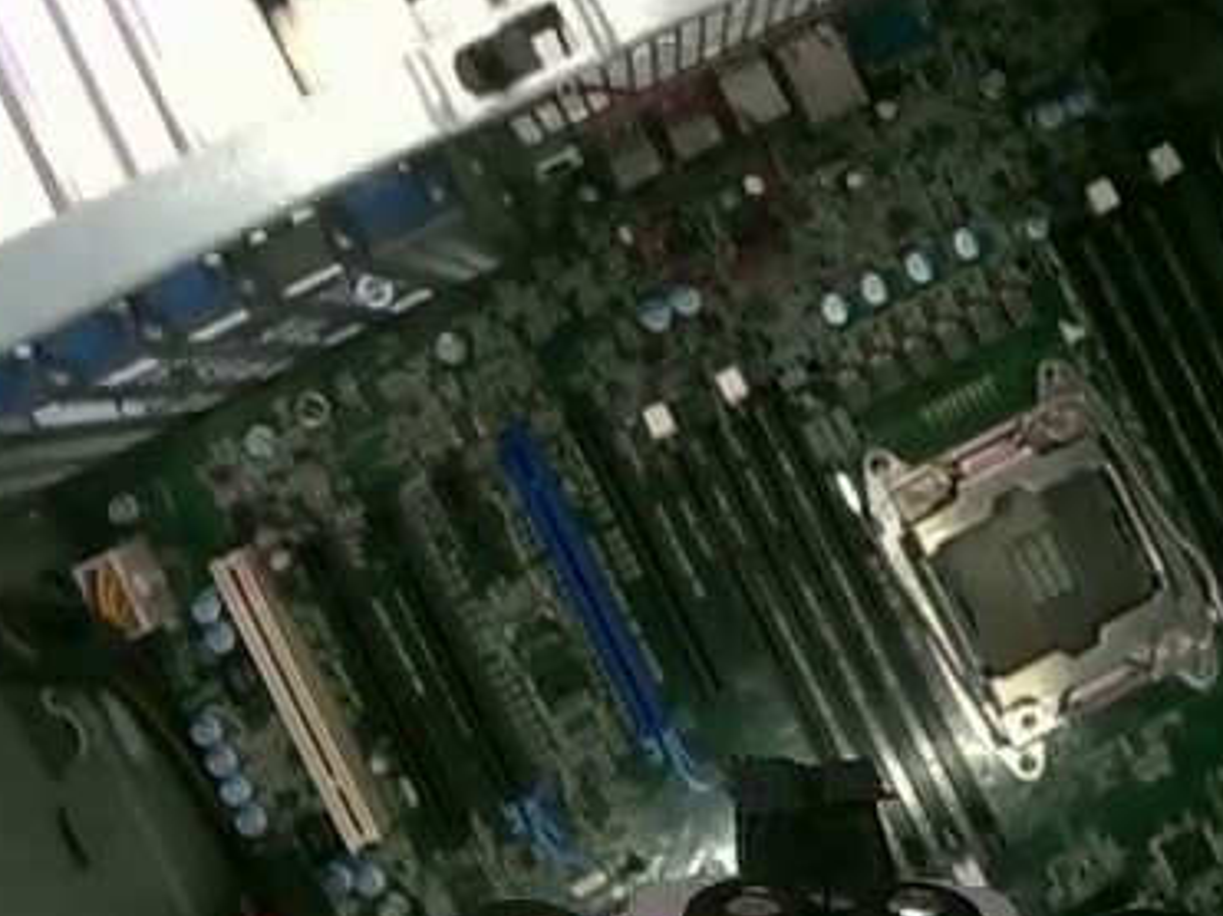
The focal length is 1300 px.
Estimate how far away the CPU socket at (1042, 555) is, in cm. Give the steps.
Actual size ~ 8.3 cm
Edge pixels: (980, 439), (1119, 697)
Size in the image = sqrt((1119 - 980)**2 + (697 - 439)**2) = 293 px
Distance from the camera = focal length * actual size / size in the image = 1300 * 8.3 / 293 = 36.8 cm
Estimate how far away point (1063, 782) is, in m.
0.367
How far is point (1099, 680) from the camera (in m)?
0.365
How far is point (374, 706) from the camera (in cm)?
35.7
